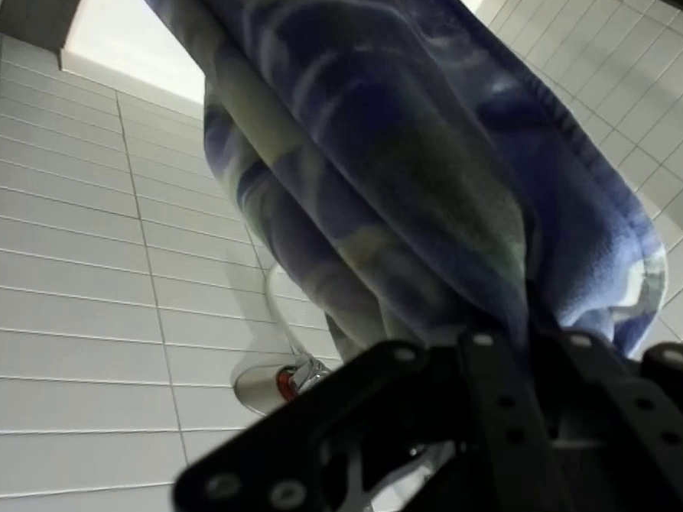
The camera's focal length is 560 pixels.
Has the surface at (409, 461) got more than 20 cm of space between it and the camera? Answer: No.
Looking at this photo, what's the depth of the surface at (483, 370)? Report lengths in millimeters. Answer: 110
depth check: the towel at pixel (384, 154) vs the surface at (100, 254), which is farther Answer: surface at (100, 254)
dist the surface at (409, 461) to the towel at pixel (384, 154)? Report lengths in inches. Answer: 3
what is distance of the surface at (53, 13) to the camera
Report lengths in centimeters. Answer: 131
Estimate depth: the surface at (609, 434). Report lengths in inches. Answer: 4
